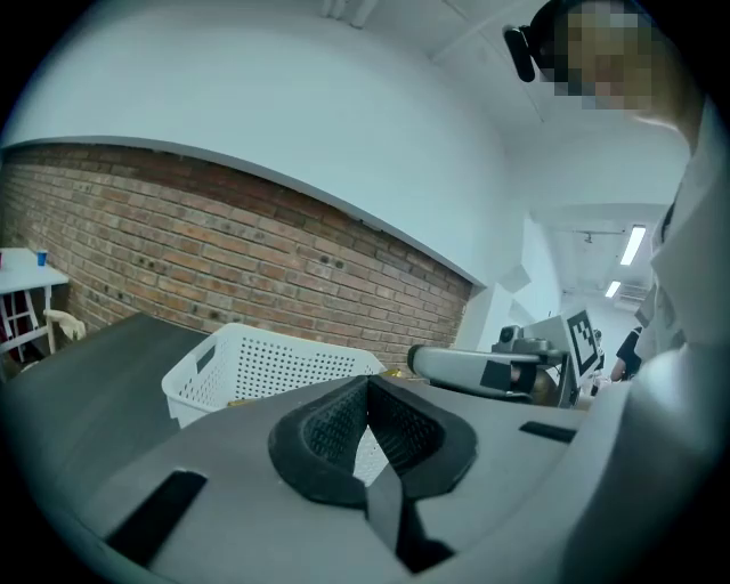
**Question:** Please tell me the depth of pixel [415, 222] as seen from the camera. Roughly is fine.
**Answer:** The distance from the camera to pixel [415, 222] comes out to 77 cm.

**Question:** how far is pixel [380, 342] from pixel [383, 194] in real life
Roughly is fine.
**Answer:** Pixel [380, 342] lies at a distance from pixel [383, 194] of about 75 cm.

**Question:** i need the depth for pixel [380, 342]
Roughly is fine.
**Answer:** Measured from the camera, pixel [380, 342] is 94 cm away.

**Question:** Estimate the distance that separates pixel [236, 205] and pixel [421, 175]. Roughly is fine.
**Answer:** A string stretched from pixel [236, 205] to pixel [421, 175] would measure 86 cm.

